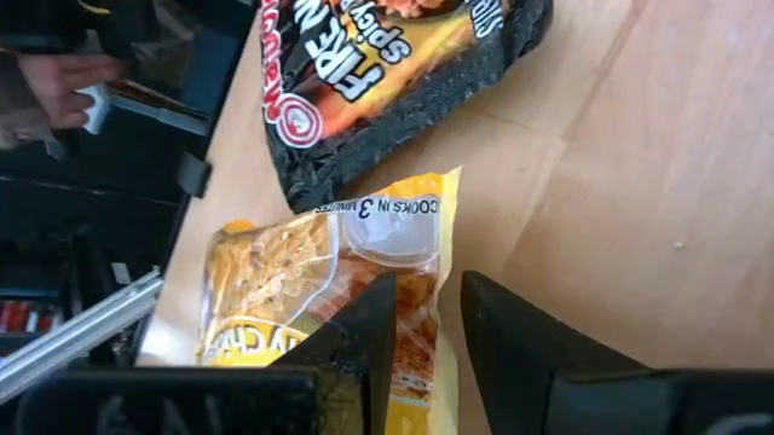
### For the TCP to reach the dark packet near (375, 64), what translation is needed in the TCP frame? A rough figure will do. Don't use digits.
Left by one centimetre, up by six centimetres, forward by four centimetres.

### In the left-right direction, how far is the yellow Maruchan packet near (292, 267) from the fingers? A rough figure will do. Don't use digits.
Left by four centimetres.

